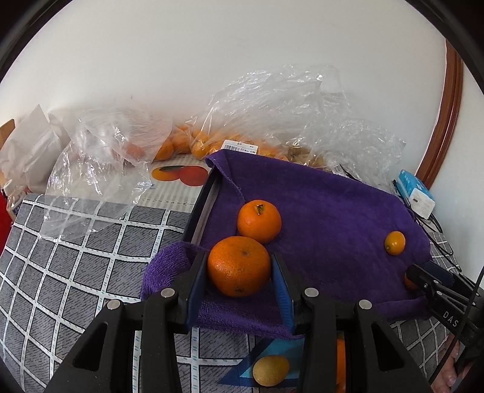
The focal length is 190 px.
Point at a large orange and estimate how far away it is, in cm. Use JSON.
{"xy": [239, 262], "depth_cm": 10.0}
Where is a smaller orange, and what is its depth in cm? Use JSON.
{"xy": [395, 239], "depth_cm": 17.9}
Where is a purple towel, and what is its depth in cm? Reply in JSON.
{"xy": [338, 221], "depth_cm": 22.3}
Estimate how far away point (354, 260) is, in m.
0.177
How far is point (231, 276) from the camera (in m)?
0.097
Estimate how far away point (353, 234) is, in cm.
20.9
